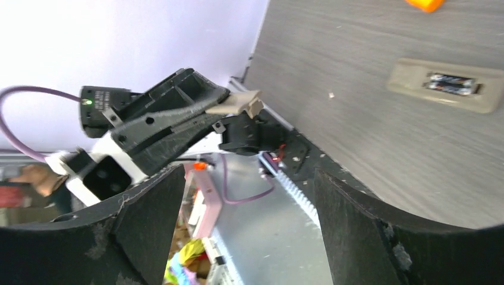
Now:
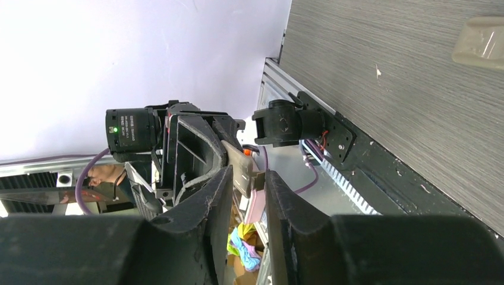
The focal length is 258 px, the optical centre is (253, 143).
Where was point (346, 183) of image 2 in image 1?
[298, 192]
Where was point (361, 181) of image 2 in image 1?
[311, 190]
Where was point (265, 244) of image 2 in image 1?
[214, 260]
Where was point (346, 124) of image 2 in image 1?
[301, 139]
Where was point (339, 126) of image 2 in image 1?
[295, 140]
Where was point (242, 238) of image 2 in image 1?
[183, 264]
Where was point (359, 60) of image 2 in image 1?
[316, 84]
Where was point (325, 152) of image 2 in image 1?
[281, 164]
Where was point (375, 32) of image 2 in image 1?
[330, 62]
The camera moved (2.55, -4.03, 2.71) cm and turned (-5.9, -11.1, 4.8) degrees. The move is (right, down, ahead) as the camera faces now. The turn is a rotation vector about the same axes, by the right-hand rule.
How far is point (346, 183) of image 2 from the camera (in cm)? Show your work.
In image 1: (298, 192)
Lens distortion: small
Corrected for the turn = (298, 192) rotated by (5.9, 11.1, -4.8) degrees = (354, 161)
Disparity in y = 161 - 183 = -22 px
Pixels from centre = 161 - 143 = 18 px
Depth = (focal length · move down - pixels from centre · move ahead) / disparity = (258 · (-4.03) - 18 · 2.71) / (-22) = (-1039.74 - 48.78) / (-22) = -1088.52 / (-22) = 49.5 cm
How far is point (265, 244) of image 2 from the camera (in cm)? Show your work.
In image 1: (214, 260)
Lens distortion: small
Corrected for the turn = (214, 260) rotated by (5.9, 11.1, -4.8) degrees = (273, 229)
Disparity in y = 229 - 244 = -15 px
Pixels from centre = 229 - 143 = 86 px
Depth = (focal length · move down - pixels from centre · move ahead) / disparity = (258 · (-4.03) - 86 · 2.71) / (-15) = (-1039.74 - 233.06) / (-15) = -1272.8 / (-15) = 84.9 cm
